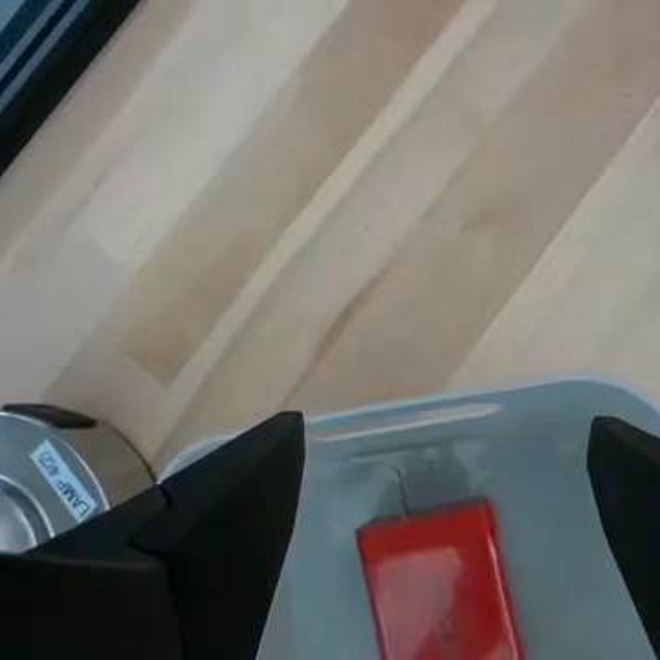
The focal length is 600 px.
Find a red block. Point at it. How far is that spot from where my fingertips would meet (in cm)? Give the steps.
Where the fingertips would meet: at (443, 439), depth ≈ 11.0 cm
Red block: at (428, 578), depth ≈ 18.5 cm
Forward = object depth − fingertip depth = 18.5 − 11.0 = 7.5 cm
Right of the fingertips ≈ 0.2 cm
Down from the fingertips ≈ 5.7 cm
Straight-line distance = √(forward² + right² + down²) = √(7.5² + 0.2² + 5.7²) = 9.4 cm
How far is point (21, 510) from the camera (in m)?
0.210
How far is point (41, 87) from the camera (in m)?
0.287
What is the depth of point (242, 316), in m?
0.251
